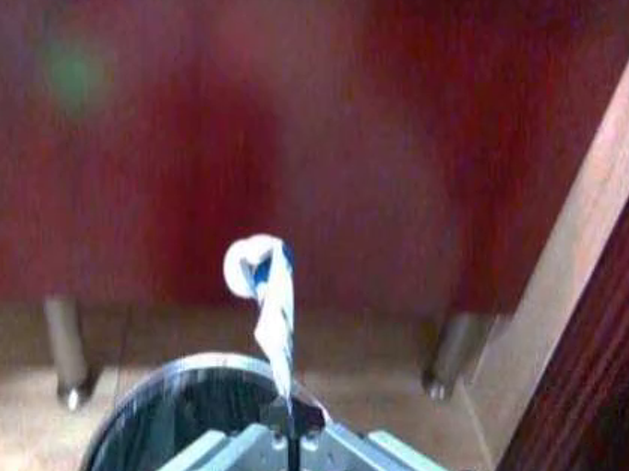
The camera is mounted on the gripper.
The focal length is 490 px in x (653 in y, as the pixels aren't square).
deeper of point (383, 332) and point (602, 405): Point (383, 332)
dist point (383, 332) to point (569, 134): 43 centimetres
camera distance point (523, 179) minus point (173, 41): 14 centimetres
point (569, 134) vs point (51, 32) farther: Point (569, 134)
distance point (340, 185) to point (51, 32): 32 centimetres
depth of point (340, 185): 57 centimetres
distance between point (173, 41) and point (602, 405): 55 centimetres
